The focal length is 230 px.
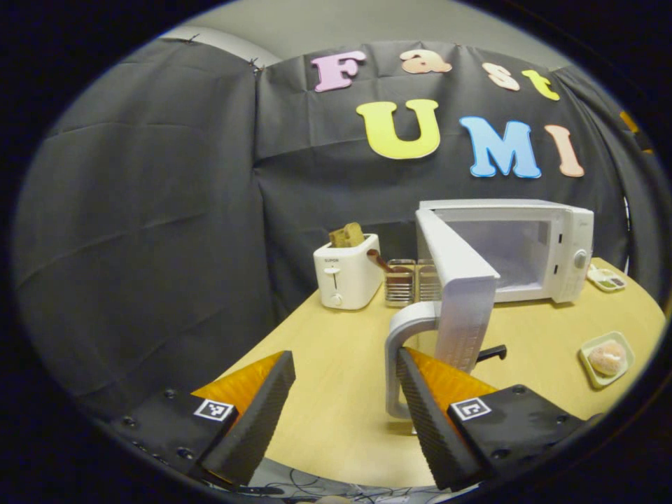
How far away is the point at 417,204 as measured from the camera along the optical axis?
0.804 meters

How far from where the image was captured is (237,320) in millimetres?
806

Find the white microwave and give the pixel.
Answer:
(526, 246)

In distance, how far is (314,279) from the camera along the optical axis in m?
0.980

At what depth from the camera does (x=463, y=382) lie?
0.081 meters

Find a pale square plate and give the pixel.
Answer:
(607, 358)

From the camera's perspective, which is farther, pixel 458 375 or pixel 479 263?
pixel 479 263

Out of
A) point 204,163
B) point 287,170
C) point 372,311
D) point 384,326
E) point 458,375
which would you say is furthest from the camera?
point 287,170

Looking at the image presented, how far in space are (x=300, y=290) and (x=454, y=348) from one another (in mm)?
946

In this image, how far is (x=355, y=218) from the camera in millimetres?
869

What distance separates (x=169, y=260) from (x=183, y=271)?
0.232 ft

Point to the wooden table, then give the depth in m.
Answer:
(331, 393), 0.298 m

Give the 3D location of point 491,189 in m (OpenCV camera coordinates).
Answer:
(0.625, -0.293, 0.716)

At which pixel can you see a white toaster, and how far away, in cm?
(348, 274), 54.3 cm

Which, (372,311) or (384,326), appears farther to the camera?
(372,311)

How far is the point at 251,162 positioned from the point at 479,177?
3.181 ft

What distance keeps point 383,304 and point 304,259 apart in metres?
0.486

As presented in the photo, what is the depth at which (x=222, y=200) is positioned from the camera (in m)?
0.764

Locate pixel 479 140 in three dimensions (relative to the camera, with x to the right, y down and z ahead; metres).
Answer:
(0.591, -0.535, 0.680)

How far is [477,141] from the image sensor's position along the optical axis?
0.685m

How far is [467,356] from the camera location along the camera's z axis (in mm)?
114
